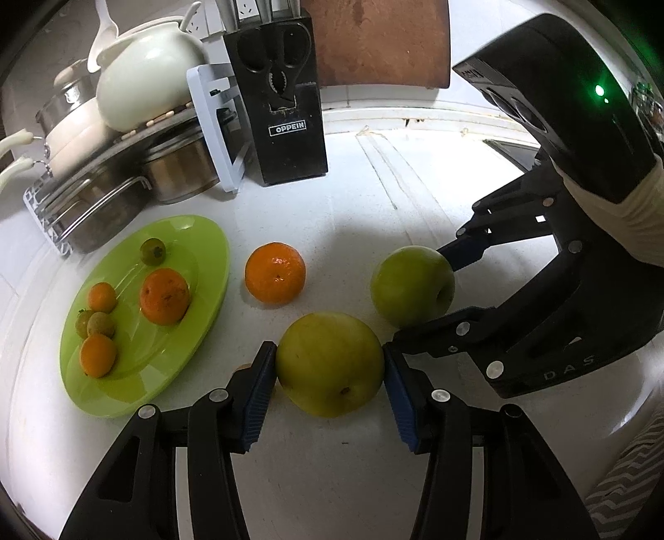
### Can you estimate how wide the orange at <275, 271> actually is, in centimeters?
4.0 centimeters

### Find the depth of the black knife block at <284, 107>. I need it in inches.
9.1 inches

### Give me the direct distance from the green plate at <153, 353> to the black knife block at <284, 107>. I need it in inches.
10.7 inches

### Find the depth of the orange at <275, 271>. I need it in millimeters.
155 millimeters

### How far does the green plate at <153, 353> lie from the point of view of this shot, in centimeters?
15.2 centimeters

